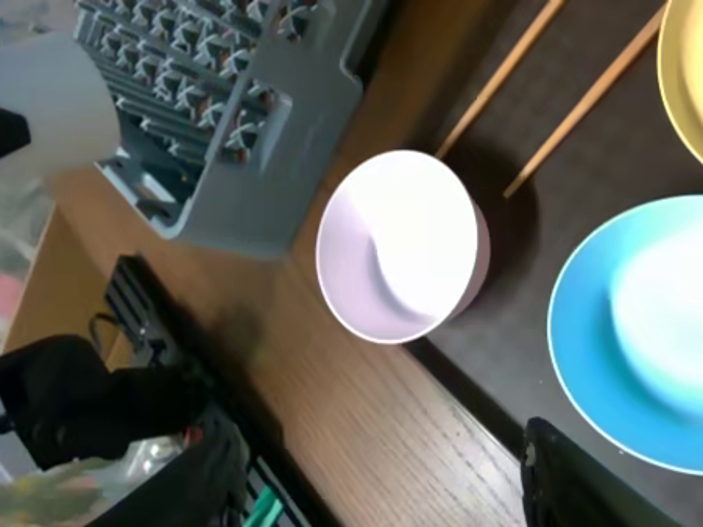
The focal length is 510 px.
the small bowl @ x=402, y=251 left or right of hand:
right
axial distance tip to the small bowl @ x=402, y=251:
26 centimetres
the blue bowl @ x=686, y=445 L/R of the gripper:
right
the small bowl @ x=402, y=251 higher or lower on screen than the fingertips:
higher
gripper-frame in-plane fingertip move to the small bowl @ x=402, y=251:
2 centimetres right, 6 centimetres down
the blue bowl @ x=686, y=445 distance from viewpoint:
23 centimetres
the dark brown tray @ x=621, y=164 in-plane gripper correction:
14 centimetres right and 1 centimetre up
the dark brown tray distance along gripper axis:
21 centimetres
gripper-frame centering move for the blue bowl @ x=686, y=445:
14 centimetres right, 9 centimetres down
